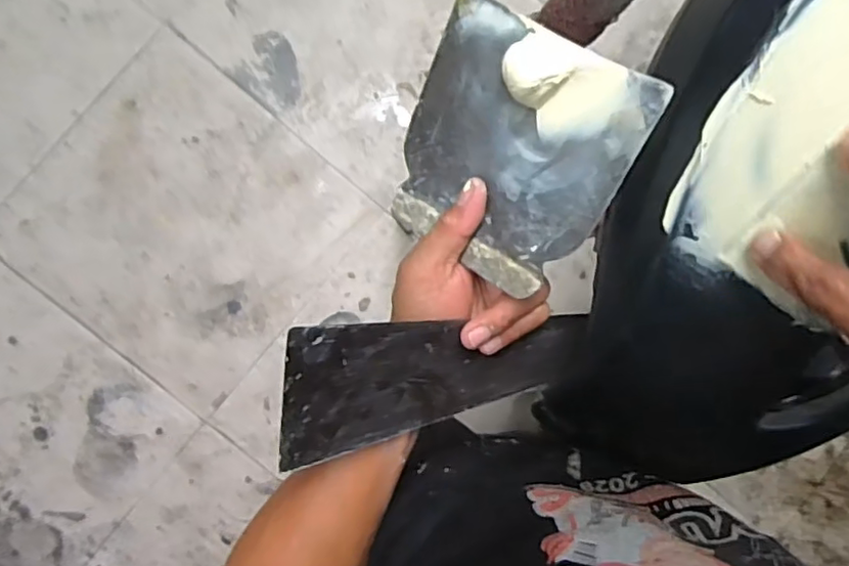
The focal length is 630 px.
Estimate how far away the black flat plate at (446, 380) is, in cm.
36.2
